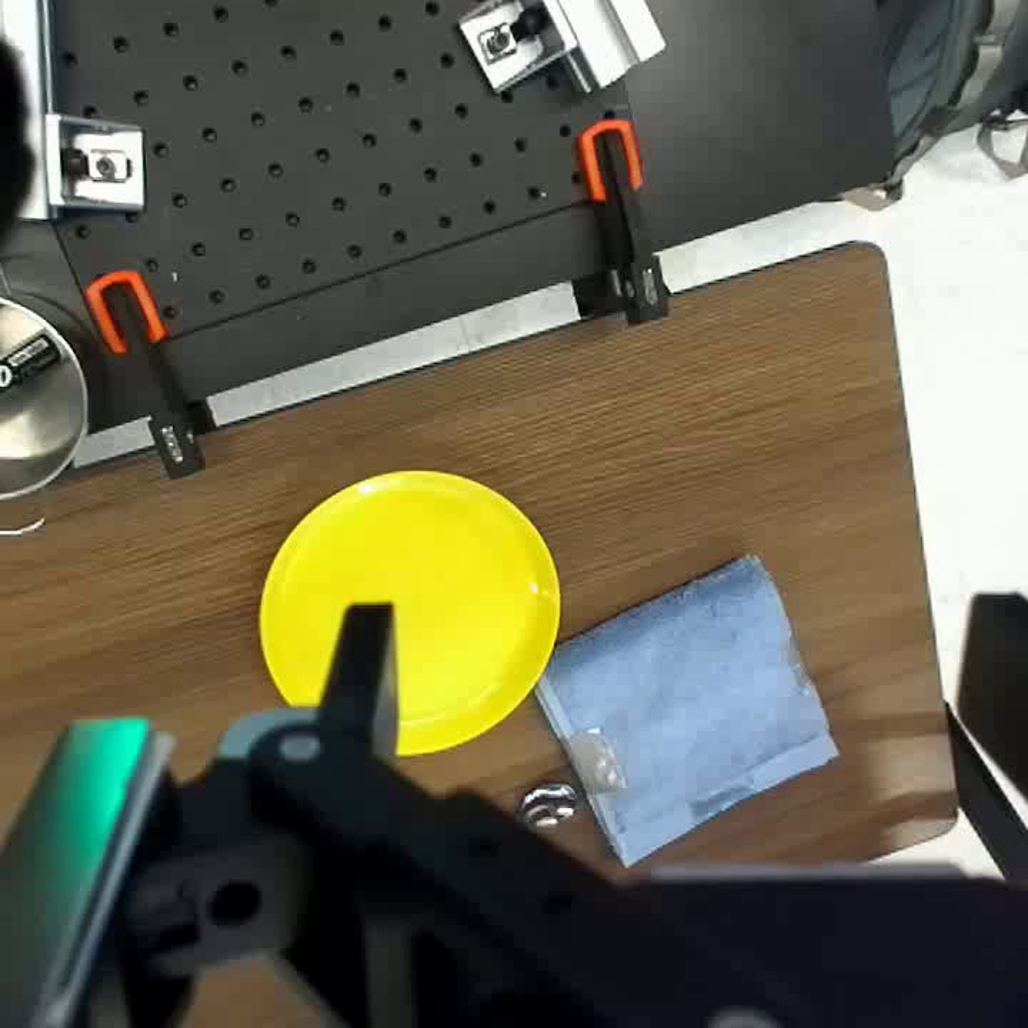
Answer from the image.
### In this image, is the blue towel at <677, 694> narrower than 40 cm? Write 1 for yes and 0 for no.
1

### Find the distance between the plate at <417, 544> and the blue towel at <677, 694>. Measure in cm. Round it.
21 cm.

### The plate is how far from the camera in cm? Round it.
65 cm.

